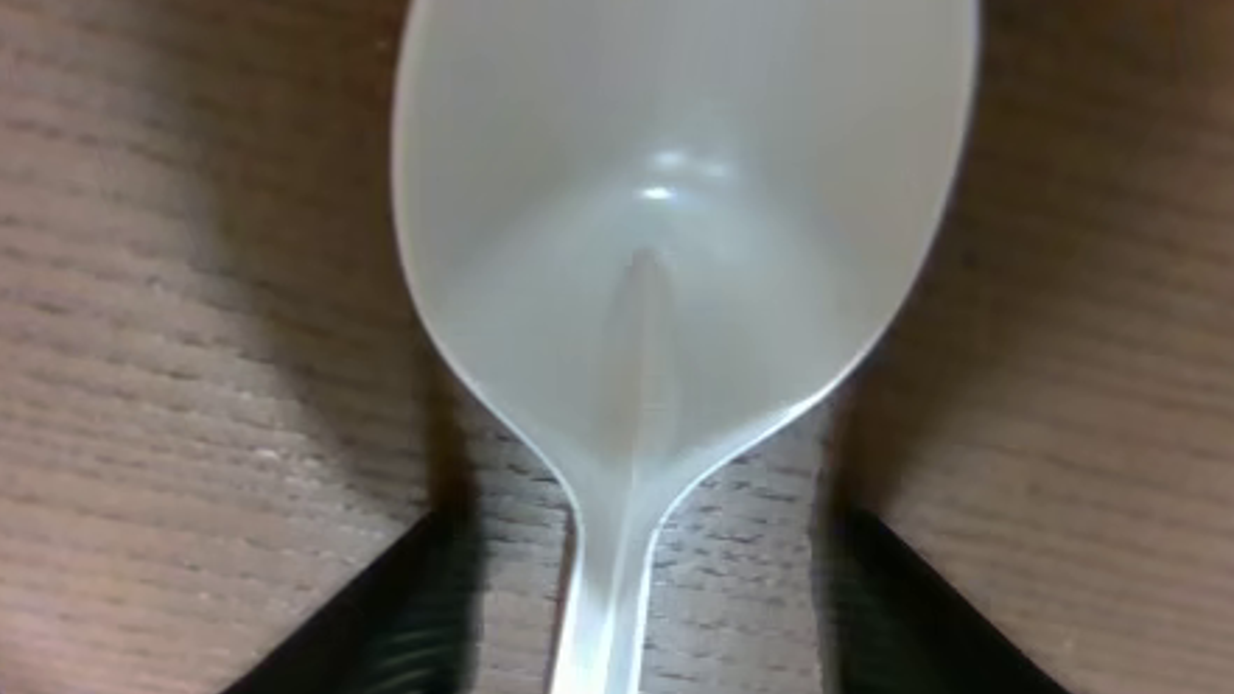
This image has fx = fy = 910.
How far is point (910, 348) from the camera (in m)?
0.084
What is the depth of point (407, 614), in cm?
7.4
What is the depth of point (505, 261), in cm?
7.3
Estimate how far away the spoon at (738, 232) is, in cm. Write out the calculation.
True size ≈ 4.2 cm
Endpoints: (398, 232), (930, 232)
Size in pixels = 930 − 398 = 532 px
Depth = focal length × true size / size in pixels = 910 × 4.2 / 532 = 7.2 cm
